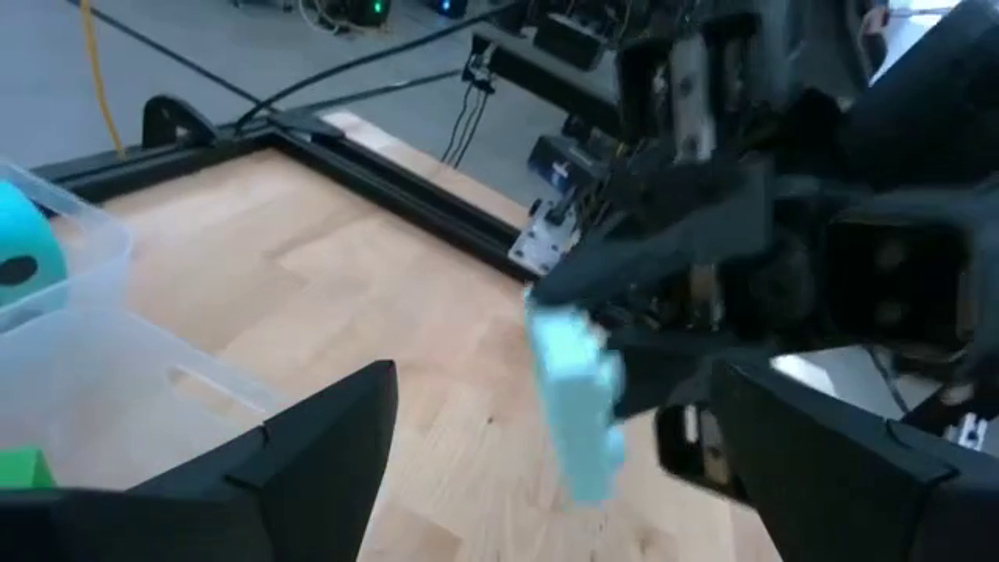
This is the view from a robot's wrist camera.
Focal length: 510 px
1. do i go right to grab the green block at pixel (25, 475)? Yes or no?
no
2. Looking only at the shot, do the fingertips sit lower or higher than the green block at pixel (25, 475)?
higher
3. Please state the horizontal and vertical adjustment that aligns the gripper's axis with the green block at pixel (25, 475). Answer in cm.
left: 17.6 cm; down: 6.5 cm
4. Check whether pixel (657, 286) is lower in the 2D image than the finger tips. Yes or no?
no
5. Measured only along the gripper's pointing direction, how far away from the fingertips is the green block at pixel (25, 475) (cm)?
4.4 cm
